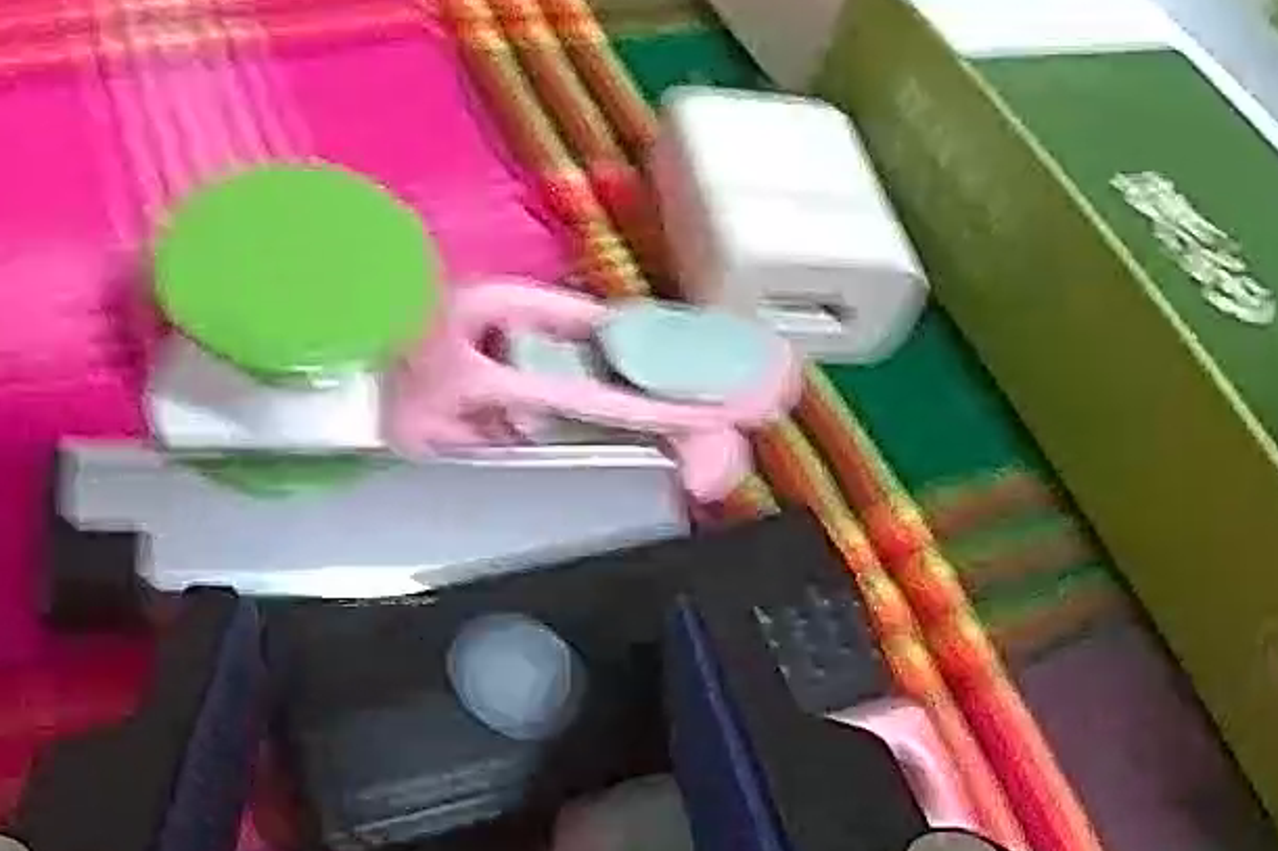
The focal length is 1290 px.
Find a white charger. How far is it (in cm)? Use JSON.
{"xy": [787, 231], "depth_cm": 18.0}
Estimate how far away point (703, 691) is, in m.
0.100
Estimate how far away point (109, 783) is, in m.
0.086
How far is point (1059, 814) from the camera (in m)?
0.142
